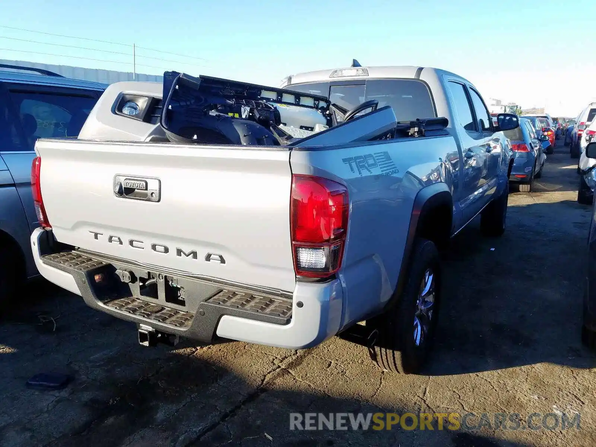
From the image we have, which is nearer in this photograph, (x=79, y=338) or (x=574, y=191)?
(x=79, y=338)

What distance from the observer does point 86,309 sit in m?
4.12

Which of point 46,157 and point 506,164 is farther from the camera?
point 506,164

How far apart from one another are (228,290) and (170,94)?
149 cm

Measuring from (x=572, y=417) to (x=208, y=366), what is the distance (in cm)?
231

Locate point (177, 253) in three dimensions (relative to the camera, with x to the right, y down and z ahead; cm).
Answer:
(-63, 16, 242)

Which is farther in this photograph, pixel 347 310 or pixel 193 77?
pixel 193 77

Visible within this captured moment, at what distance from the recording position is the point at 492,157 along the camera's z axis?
5406mm

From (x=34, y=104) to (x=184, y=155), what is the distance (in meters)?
2.76

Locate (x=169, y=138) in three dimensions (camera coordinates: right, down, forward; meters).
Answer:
(-0.87, -0.57, 3.10)

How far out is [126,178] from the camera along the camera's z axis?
8.17ft

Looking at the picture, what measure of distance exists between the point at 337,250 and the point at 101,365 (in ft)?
6.90

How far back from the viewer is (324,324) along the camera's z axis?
204cm

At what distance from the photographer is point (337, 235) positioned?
207 cm

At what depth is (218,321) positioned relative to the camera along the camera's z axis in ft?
7.34

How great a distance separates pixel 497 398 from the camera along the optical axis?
114 inches

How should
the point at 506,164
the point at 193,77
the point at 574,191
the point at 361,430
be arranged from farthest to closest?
1. the point at 574,191
2. the point at 506,164
3. the point at 193,77
4. the point at 361,430

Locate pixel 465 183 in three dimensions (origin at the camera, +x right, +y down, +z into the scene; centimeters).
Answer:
(154, -37, 425)

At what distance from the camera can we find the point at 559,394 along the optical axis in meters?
2.96

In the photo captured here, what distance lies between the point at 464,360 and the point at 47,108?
4218 mm

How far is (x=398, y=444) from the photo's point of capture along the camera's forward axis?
2.49m

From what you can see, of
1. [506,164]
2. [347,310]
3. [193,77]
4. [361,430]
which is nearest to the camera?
[347,310]

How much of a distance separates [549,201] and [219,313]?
9.16 m
